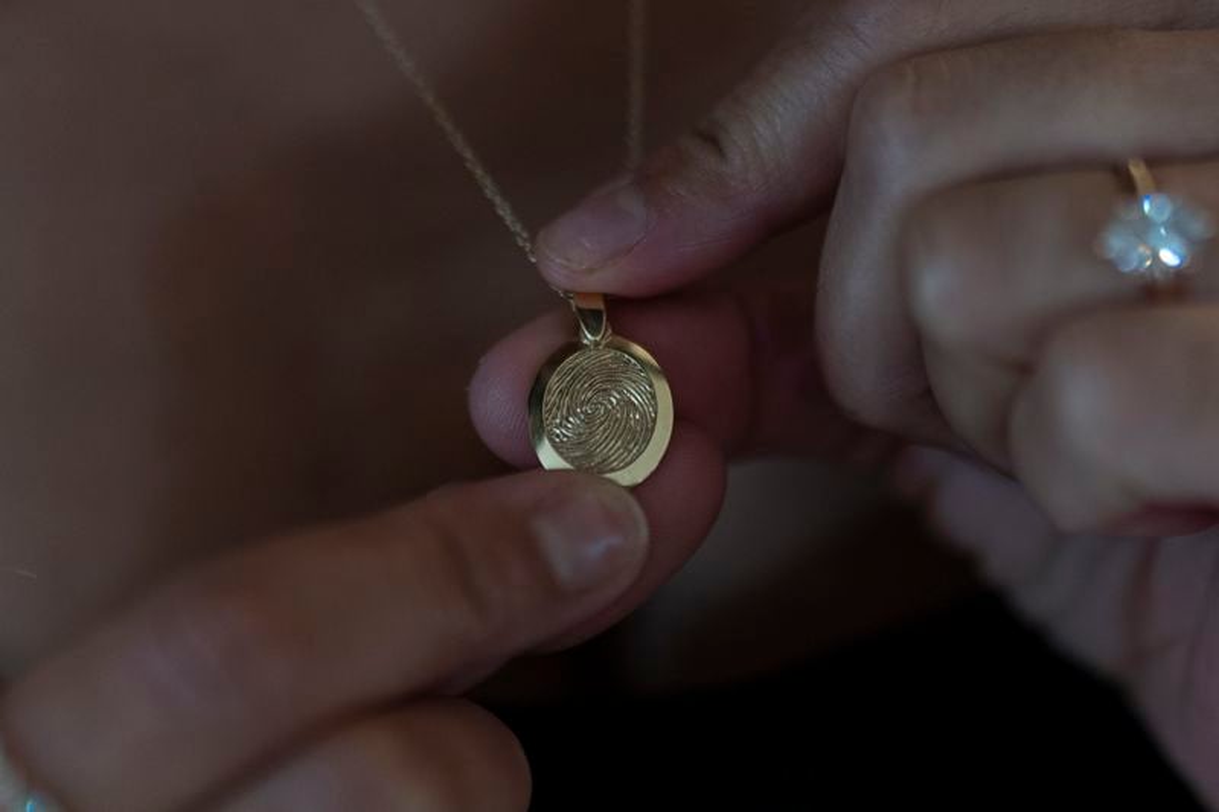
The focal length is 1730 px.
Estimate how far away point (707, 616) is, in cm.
24.8
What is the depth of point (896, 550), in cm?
25.4
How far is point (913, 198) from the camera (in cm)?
16.0
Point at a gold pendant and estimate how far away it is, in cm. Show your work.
Position in the image: (601, 404)
Endpoints: (581, 294), (616, 482)
Span in pixels = √((616 − 581)² + (482 − 294)²) = 191 px
Physical span ≈ 2.0 cm
Depth = focal length × physical span ÷ span in pixels = 1730 × 2.0 ÷ 191 = 18.1 cm
